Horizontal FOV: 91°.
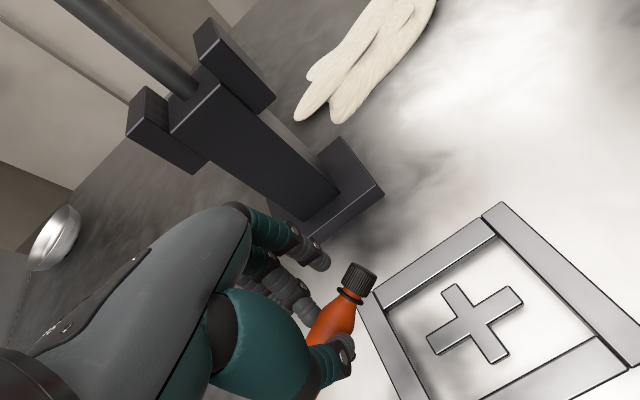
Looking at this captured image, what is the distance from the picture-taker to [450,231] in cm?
28.9

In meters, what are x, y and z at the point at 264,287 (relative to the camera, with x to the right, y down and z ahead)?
(-0.035, 0.055, 0.197)

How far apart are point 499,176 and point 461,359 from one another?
16.1 cm

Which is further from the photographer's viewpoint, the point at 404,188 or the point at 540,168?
the point at 404,188

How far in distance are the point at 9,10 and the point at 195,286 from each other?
6.474 feet

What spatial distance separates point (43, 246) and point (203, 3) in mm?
2024

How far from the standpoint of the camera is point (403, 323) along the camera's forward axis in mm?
276

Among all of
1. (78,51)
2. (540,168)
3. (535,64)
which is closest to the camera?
(540,168)

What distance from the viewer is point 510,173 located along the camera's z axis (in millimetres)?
283

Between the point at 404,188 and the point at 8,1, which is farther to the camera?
the point at 8,1

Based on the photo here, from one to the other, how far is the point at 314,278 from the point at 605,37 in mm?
364

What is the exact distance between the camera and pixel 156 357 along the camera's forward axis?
2.74 inches

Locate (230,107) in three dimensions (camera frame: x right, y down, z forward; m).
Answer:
(-0.068, -0.070, 0.239)

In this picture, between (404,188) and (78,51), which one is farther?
(78,51)

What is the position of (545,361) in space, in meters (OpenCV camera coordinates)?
(0.154, 0.110, 0.214)

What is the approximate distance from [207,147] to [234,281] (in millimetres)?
174

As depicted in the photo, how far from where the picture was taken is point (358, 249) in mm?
335

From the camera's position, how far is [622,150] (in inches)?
9.59

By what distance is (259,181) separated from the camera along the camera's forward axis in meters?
0.297

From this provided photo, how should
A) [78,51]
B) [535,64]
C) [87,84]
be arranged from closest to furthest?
[535,64]
[78,51]
[87,84]

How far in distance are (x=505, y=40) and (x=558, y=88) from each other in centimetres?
9.5

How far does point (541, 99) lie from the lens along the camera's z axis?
0.976 feet

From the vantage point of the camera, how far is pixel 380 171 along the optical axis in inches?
14.40
